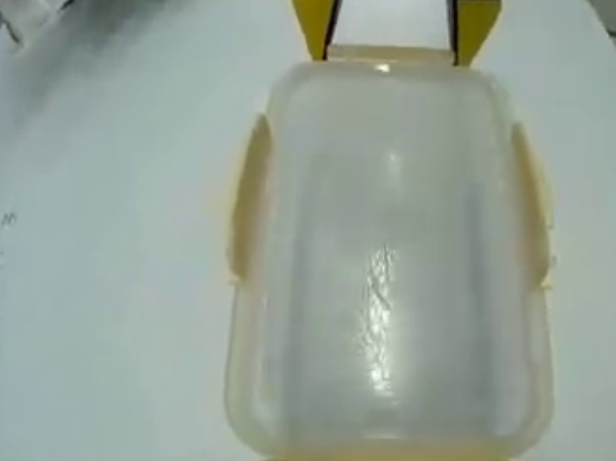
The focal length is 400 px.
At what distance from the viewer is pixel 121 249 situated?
269mm

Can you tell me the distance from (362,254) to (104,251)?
0.684 ft

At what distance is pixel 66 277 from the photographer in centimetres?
27.0

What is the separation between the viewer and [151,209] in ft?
0.91

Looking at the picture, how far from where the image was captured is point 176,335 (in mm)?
231

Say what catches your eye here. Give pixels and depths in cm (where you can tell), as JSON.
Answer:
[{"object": "white table", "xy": [78, 303], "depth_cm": 25.7}, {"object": "clear container", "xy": [389, 277]}]

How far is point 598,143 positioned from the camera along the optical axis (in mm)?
242

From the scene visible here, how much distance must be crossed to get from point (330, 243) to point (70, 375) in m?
0.21

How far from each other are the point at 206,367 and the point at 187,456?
54mm

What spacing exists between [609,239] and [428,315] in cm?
16.4

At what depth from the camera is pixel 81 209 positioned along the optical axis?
29.7cm

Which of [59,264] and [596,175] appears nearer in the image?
[596,175]

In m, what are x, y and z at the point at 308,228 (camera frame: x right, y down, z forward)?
(0.000, -0.001, 0.168)

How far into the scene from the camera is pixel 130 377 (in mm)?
225

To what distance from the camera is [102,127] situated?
34.0cm

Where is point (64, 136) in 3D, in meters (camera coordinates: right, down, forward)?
(-0.257, -0.103, 0.351)

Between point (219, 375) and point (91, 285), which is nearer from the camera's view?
point (219, 375)

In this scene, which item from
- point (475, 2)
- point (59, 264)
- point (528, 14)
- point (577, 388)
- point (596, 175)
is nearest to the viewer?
point (475, 2)
